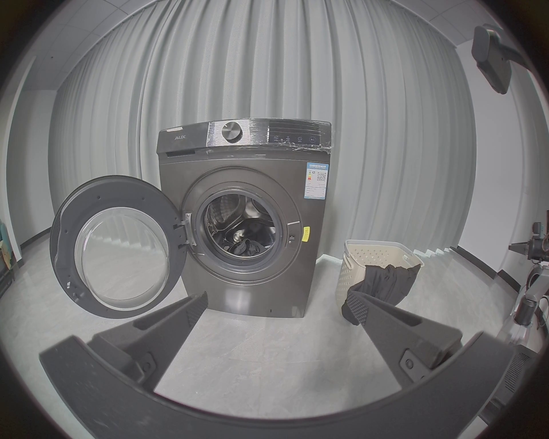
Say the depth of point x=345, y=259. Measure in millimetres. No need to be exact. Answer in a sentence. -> It's roughly 676 millimeters from the lens.
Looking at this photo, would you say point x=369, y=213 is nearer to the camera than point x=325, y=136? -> no
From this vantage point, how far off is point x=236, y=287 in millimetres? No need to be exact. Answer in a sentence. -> The camera is 591 millimeters from point x=236, y=287.
